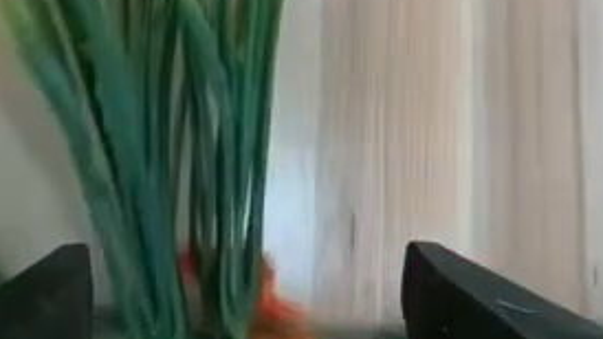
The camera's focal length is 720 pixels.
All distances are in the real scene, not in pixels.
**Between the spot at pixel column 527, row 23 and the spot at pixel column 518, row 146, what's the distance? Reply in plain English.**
The spot at pixel column 527, row 23 and the spot at pixel column 518, row 146 are 3.7 cm apart.

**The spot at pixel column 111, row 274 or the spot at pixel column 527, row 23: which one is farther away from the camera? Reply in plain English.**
Seen from the camera, of the spot at pixel column 111, row 274 and the spot at pixel column 527, row 23 the further one is the spot at pixel column 527, row 23.

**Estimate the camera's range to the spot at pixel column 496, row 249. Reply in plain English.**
From the look of it, the spot at pixel column 496, row 249 is 20.4 cm from the camera.

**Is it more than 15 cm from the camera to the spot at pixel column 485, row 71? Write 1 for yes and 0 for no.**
1

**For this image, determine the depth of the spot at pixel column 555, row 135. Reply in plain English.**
In this image, the depth of the spot at pixel column 555, row 135 is roughly 21.4 cm.

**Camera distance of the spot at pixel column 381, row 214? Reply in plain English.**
From the look of it, the spot at pixel column 381, row 214 is 19.5 cm from the camera.

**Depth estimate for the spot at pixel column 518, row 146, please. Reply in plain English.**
The camera is separated from the spot at pixel column 518, row 146 by 21.0 cm.

